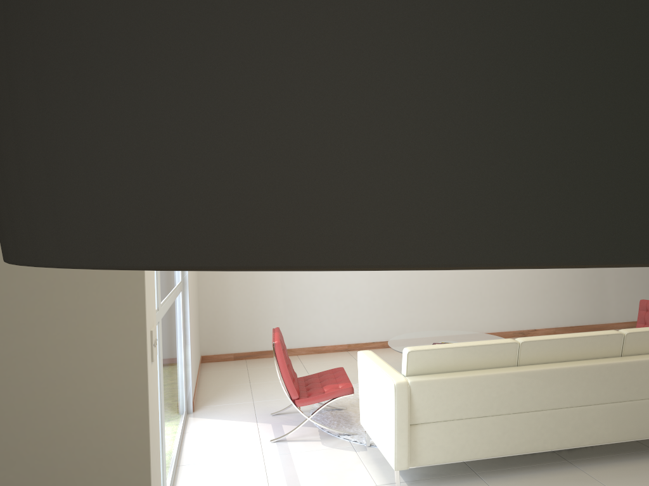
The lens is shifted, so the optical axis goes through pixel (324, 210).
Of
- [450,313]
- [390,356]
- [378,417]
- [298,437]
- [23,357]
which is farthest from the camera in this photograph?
[450,313]

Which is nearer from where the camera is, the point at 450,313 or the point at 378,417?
the point at 378,417

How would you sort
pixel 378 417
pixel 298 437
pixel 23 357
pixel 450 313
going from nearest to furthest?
1. pixel 23 357
2. pixel 378 417
3. pixel 298 437
4. pixel 450 313

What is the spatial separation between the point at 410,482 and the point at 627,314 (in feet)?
20.9

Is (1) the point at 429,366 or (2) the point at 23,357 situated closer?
(2) the point at 23,357

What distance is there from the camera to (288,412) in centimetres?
528

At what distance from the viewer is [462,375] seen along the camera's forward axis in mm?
3587

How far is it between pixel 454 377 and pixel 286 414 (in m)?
2.19

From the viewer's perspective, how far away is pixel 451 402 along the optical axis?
359 centimetres

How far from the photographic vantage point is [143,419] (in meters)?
1.77

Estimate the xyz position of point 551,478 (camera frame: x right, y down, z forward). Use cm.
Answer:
(150, 178, 371)

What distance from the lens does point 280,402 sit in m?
5.61

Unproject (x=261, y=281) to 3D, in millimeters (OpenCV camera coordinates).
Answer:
(-858, 972, 7633)

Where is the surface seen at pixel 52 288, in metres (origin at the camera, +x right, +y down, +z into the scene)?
(-0.84, 0.25, 1.74)

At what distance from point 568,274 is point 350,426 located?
5.09 m

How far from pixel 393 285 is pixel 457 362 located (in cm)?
431

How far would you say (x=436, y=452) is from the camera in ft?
11.9

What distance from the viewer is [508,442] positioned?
3712mm

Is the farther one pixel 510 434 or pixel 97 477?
pixel 510 434

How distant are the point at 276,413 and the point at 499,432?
7.39ft

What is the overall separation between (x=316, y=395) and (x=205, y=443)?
99 cm

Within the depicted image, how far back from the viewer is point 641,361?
12.5 feet

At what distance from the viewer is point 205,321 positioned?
24.5ft
